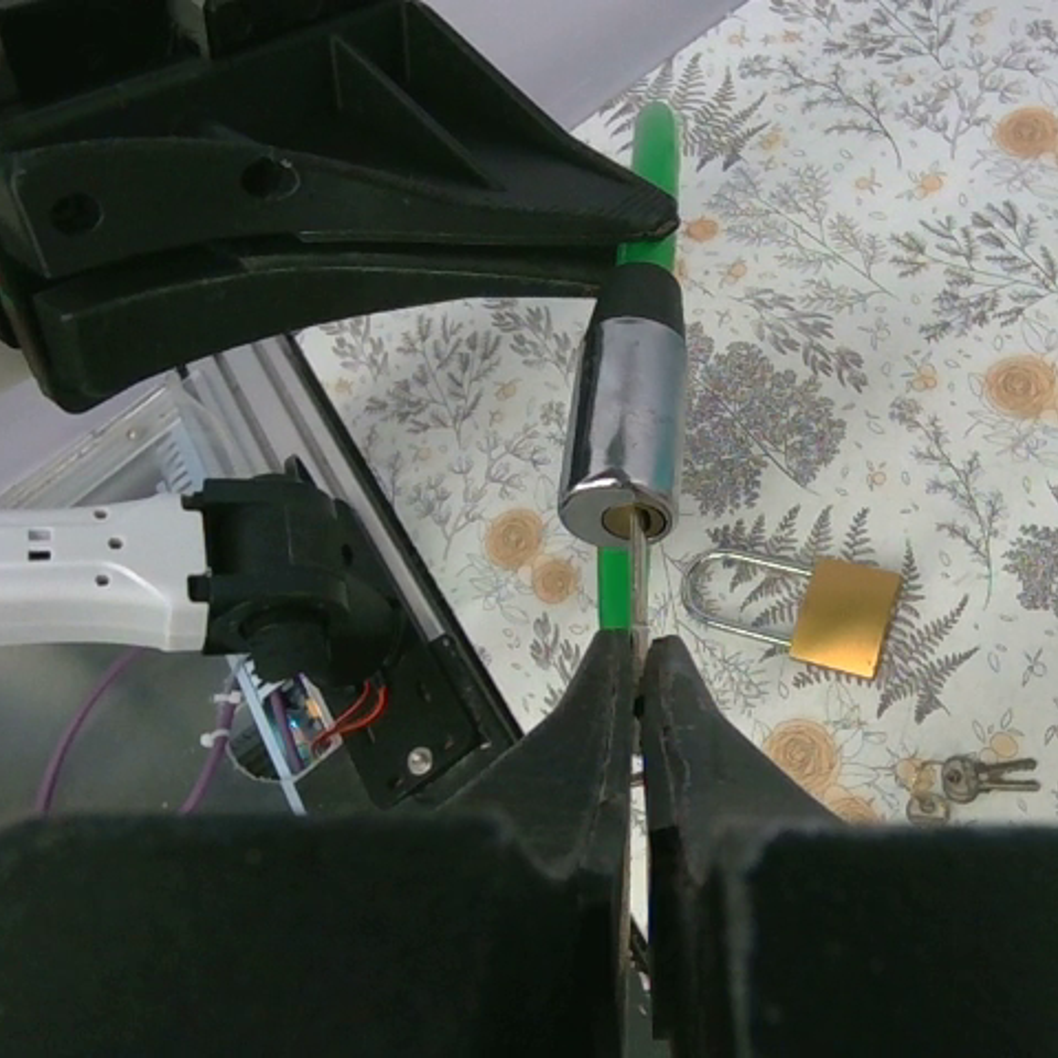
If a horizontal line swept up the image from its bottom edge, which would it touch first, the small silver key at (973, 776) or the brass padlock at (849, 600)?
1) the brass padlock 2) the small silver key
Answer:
2
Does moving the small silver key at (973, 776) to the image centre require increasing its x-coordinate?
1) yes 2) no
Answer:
2
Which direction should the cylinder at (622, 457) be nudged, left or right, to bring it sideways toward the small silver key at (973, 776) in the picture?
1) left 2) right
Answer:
2
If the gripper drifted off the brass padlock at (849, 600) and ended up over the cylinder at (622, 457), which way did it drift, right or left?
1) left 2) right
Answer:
1
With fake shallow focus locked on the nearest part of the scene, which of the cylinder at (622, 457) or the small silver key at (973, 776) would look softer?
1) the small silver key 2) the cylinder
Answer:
1
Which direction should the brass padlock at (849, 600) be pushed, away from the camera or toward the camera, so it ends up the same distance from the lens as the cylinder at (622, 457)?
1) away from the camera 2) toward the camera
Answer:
2
